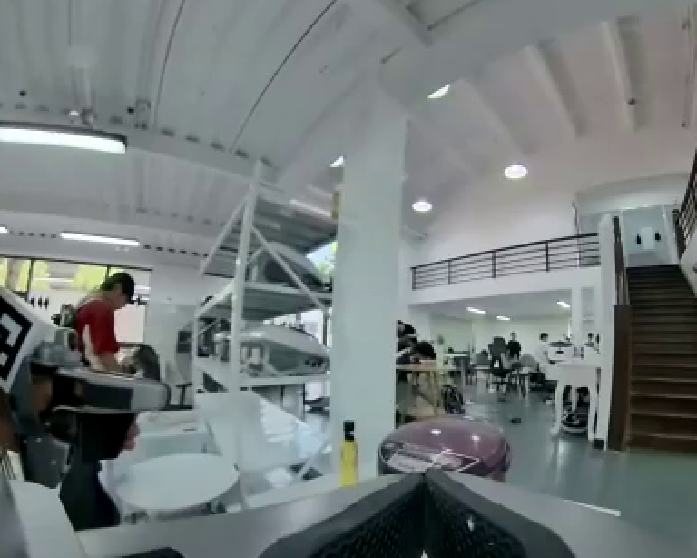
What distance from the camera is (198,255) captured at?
17.351 feet

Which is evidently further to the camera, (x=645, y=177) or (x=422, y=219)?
(x=422, y=219)

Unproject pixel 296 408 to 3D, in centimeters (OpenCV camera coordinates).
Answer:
(-86.2, 190.4, 395.2)

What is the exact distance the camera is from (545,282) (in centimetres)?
531.7

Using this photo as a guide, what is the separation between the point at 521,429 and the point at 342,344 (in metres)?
2.419

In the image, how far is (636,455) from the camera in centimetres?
108.0

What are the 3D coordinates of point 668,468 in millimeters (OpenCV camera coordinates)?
(2191, 1253, 755)

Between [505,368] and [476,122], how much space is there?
563.8cm

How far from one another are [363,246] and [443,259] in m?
7.221

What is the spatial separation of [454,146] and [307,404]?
6.787 meters

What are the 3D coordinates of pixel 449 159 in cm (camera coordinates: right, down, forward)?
(251.3, -331.1, 694.5)

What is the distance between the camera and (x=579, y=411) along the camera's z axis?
2.102 m

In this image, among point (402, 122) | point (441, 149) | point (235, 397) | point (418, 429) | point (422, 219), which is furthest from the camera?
point (422, 219)

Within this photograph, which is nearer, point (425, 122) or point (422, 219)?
point (425, 122)

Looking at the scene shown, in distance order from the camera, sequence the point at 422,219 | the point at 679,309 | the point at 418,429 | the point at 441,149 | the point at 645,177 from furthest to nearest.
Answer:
1. the point at 422,219
2. the point at 441,149
3. the point at 645,177
4. the point at 679,309
5. the point at 418,429

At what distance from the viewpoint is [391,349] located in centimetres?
129.5

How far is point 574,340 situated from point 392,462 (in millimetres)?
6298

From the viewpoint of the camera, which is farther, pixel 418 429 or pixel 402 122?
pixel 402 122

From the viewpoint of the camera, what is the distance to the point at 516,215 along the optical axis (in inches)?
255.22

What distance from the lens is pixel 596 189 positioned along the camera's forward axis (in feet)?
16.586

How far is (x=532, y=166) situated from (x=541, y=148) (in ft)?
1.831

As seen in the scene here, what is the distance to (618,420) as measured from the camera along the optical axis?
52.07 inches

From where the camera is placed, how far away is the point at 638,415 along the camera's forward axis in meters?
1.360
